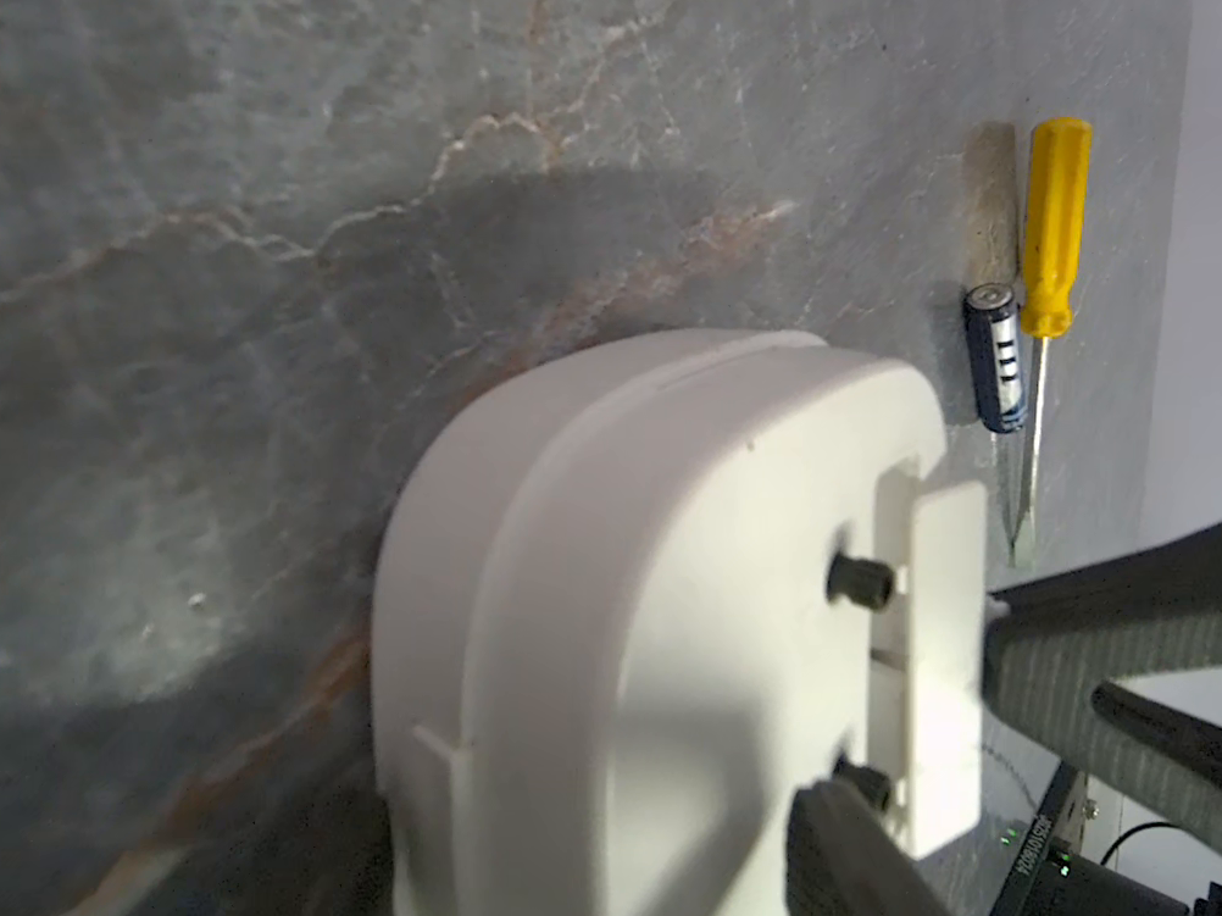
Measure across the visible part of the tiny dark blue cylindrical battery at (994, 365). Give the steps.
Actual size ≈ 4.8 cm
Edges: (988, 285), (1000, 432)
Size in the image = √((1000 - 988)² + (432 - 285)²) = 147 px
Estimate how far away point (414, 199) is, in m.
0.098
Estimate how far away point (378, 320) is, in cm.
9.7
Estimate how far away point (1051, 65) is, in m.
0.288
